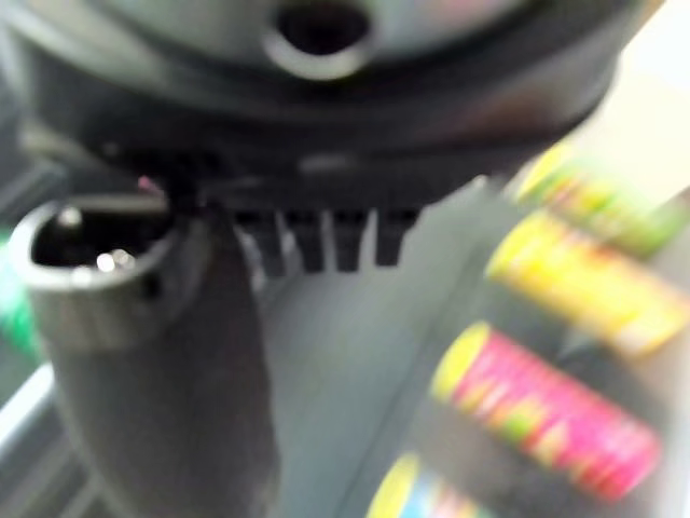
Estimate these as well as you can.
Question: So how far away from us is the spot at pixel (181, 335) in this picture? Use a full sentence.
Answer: The distance from the camera to the spot at pixel (181, 335) is 60 mm.

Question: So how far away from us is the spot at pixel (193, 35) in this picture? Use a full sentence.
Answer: The distance from the camera to the spot at pixel (193, 35) is 38 mm.

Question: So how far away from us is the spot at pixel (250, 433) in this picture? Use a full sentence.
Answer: The distance from the camera to the spot at pixel (250, 433) is 81 mm.

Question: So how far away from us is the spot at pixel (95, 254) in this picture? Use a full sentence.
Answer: The distance from the camera to the spot at pixel (95, 254) is 63 mm.

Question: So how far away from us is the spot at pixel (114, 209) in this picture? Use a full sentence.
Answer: The distance from the camera to the spot at pixel (114, 209) is 60 mm.

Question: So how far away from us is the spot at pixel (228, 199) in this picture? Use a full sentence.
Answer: The distance from the camera to the spot at pixel (228, 199) is 66 mm.

